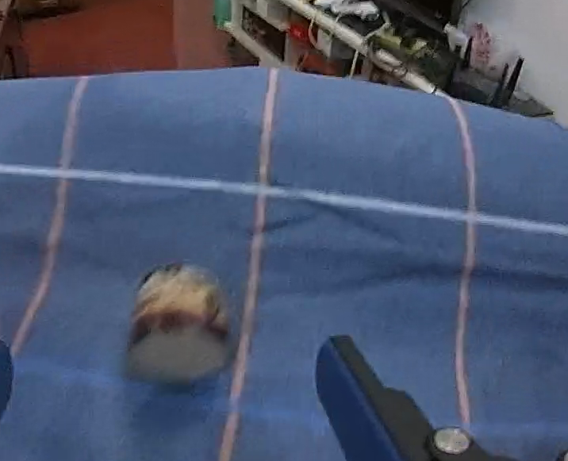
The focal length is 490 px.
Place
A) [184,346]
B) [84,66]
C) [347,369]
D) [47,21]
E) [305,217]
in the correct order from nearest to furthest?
1. [347,369]
2. [184,346]
3. [305,217]
4. [84,66]
5. [47,21]

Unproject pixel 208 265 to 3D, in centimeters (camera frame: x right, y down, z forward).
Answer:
(-3.0, 1.4, 19.2)

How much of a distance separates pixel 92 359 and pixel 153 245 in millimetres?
53

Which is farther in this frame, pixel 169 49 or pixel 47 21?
pixel 47 21

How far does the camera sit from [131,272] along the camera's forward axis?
19.1 cm

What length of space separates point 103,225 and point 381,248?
0.115 metres

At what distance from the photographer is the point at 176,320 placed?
0.151m

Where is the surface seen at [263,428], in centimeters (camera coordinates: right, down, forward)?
(-0.4, 6.6, 15.5)

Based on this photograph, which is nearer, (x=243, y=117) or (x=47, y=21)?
(x=243, y=117)

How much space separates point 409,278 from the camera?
19.2 cm

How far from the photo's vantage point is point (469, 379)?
0.179 meters

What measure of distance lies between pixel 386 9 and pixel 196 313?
160.1cm

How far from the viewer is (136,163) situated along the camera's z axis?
0.643ft

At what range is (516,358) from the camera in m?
0.185

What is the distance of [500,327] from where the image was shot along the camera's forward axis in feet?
0.625

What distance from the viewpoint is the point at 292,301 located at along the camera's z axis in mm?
189

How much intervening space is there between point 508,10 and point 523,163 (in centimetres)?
136.0

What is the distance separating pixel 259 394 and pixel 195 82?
0.441 ft

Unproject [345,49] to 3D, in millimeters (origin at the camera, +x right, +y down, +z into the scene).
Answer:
(220, -575, 1496)

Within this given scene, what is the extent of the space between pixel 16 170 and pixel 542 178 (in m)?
0.242

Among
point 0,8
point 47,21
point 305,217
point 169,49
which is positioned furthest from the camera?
point 47,21

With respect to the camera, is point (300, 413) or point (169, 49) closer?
point (300, 413)

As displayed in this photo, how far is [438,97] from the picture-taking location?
0.216 meters
